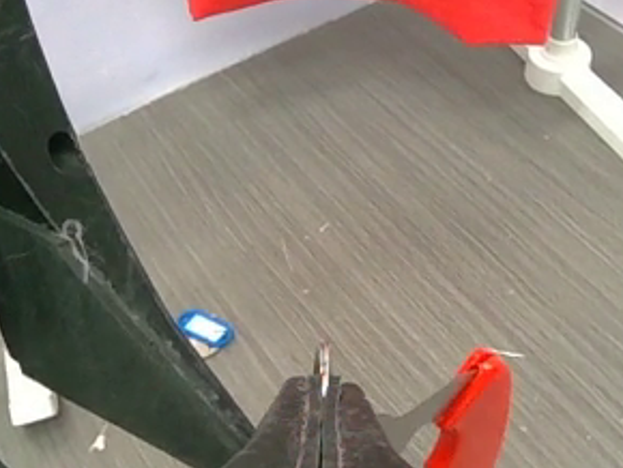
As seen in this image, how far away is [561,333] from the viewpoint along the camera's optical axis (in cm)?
59.6

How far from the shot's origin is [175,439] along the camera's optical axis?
18.3 cm

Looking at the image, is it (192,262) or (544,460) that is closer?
(544,460)

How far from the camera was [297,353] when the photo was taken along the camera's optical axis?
0.612 m

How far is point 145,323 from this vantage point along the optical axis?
0.556 feet

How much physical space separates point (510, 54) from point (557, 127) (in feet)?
0.370

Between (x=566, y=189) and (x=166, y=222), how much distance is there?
1.093 ft

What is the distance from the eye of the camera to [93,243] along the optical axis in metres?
0.169

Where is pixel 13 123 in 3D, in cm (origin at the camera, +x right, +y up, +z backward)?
(-5.6, 2.1, -16.2)

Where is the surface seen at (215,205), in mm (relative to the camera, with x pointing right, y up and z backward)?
(-81, 23, -727)

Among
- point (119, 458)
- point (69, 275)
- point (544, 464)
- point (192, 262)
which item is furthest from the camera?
point (192, 262)

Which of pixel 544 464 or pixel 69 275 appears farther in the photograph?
pixel 544 464

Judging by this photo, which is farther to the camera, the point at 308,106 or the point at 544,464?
the point at 308,106

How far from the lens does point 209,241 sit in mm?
700

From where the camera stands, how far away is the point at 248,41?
0.873m

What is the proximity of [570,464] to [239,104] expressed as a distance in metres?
0.460

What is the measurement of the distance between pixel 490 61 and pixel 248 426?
0.696 meters

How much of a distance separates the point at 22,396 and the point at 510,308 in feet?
1.161

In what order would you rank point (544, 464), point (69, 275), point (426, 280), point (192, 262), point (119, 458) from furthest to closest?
point (192, 262) > point (426, 280) > point (119, 458) > point (544, 464) > point (69, 275)

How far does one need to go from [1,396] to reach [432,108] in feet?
1.448

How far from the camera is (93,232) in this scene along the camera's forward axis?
170 millimetres

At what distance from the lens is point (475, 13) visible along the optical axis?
61.3cm

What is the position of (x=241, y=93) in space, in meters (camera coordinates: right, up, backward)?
(-0.066, 0.134, -0.826)
